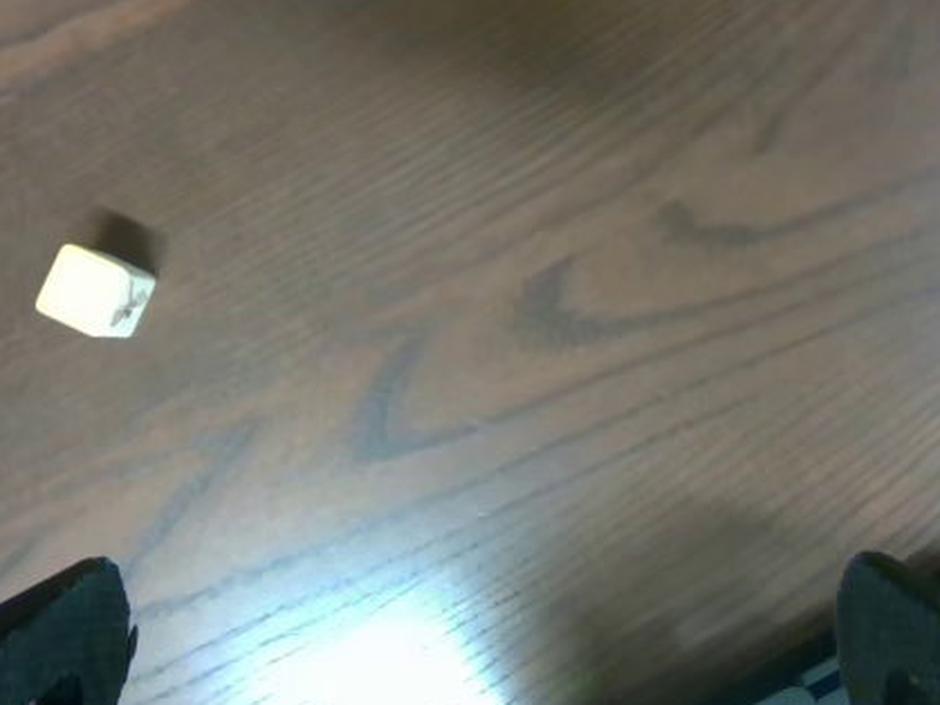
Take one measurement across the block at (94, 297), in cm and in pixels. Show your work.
True span ~ 3.2 cm
Edges: (79, 331), (112, 259)
Apparent span = sqrt((112 - 79)**2 + (331 - 259)**2) = 79 px
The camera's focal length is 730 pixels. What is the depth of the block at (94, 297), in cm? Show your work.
Distance = focal length * true span / apparent span = 730 * 3.2 / 79 = 29.6 cm
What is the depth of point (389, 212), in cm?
32.9
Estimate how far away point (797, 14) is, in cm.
33.4
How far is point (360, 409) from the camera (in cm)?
32.9
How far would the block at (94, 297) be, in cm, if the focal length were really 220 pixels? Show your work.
Distance = focal length * true span / apparent span = 220 * 3.2 / 79 = 8.9 cm
